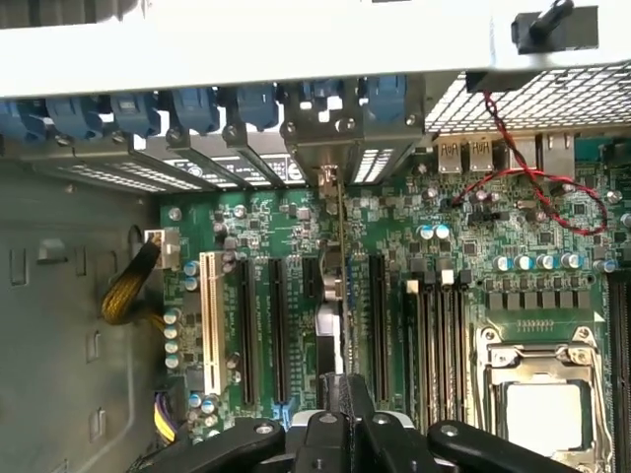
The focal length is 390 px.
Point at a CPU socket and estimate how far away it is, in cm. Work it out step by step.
Position in the image: (539, 396)
Edge pixels: (476, 400), (603, 400)
Size in the image = 603 − 476 = 127 px
Actual size ≈ 7.5 cm
Depth = focal length × actual size ÷ size in the image = 390 × 7.5 ÷ 127 = 23.0 cm
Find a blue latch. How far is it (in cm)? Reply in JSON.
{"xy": [136, 115], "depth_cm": 12.4}
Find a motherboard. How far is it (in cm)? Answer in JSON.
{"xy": [478, 314], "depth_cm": 23.7}
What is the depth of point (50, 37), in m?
0.09
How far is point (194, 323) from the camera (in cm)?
24.7
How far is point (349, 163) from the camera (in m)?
0.17
